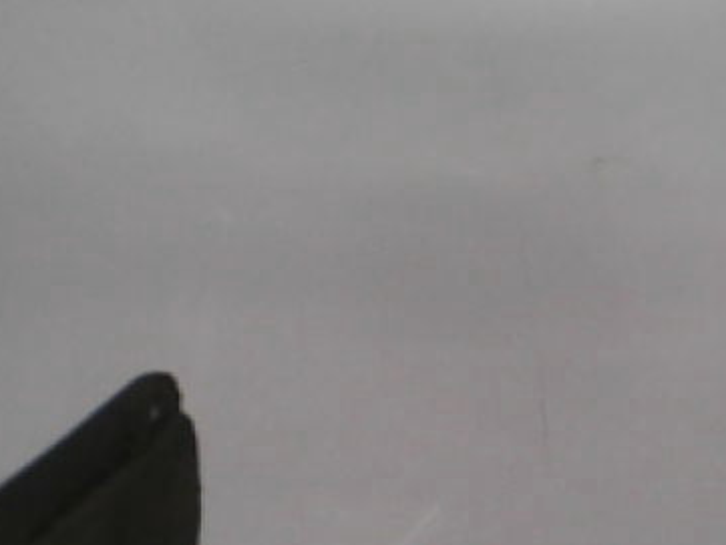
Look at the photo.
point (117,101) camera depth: 360 millimeters
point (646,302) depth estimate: 343 millimeters
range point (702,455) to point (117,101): 244 millimeters
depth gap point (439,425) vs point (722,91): 52 millimeters
